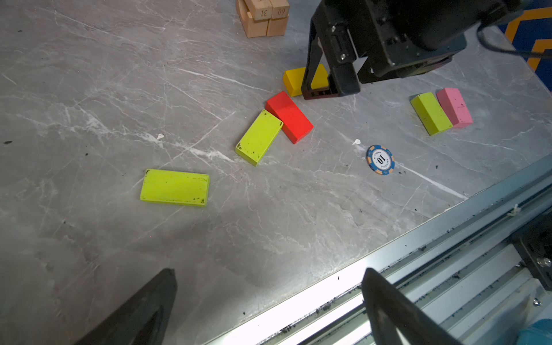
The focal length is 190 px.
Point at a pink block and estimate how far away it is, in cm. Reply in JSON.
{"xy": [453, 104], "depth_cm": 30.0}
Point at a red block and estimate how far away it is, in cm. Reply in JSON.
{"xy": [282, 108], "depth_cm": 24.2}
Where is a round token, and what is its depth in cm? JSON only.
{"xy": [380, 158], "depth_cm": 26.1}
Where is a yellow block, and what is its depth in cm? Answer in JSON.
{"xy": [294, 76], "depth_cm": 26.1}
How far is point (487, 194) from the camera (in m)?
0.280
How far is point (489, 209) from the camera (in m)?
0.274
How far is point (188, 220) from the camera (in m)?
0.199
